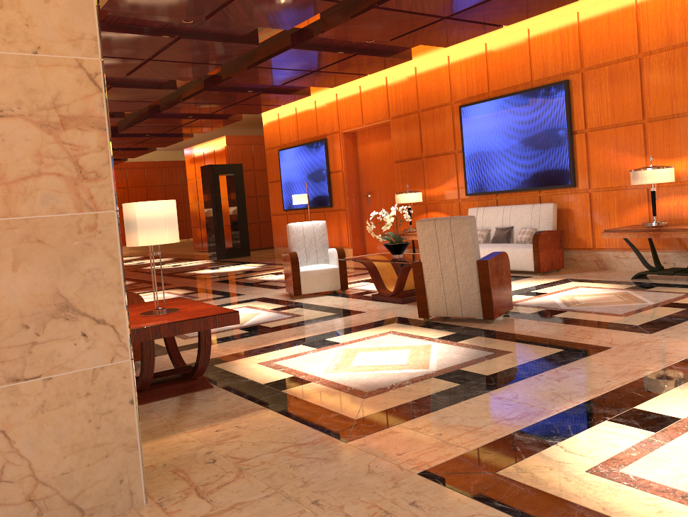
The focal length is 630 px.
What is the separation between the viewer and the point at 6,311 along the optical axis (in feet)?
7.47

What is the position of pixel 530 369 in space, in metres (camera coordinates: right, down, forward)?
(1.19, 0.71, 4.02)

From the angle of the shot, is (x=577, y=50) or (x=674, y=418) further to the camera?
(x=577, y=50)

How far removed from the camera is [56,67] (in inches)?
92.5

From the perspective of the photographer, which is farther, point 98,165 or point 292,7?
point 292,7

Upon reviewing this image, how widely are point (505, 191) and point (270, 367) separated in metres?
5.93

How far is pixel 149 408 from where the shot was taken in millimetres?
3892

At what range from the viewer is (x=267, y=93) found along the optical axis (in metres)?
11.3

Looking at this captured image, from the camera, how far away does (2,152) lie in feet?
7.40

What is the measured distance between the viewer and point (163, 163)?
2730cm

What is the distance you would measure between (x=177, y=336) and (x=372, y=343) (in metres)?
2.14

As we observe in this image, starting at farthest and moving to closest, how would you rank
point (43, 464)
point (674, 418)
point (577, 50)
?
point (577, 50)
point (674, 418)
point (43, 464)

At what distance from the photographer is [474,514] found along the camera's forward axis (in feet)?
7.49

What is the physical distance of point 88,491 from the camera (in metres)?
2.46

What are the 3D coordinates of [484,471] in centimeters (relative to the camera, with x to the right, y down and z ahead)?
(58, 88, 262)

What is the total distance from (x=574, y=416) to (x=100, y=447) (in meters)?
2.20

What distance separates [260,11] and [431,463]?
5396 millimetres

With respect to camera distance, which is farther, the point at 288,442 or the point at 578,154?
the point at 578,154

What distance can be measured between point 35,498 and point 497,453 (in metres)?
1.86

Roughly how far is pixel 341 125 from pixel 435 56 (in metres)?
2.87

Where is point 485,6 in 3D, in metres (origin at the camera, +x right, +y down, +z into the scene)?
(1.62, -2.89, 7.10)

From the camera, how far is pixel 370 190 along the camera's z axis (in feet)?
41.9

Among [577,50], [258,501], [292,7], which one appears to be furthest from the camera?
[577,50]
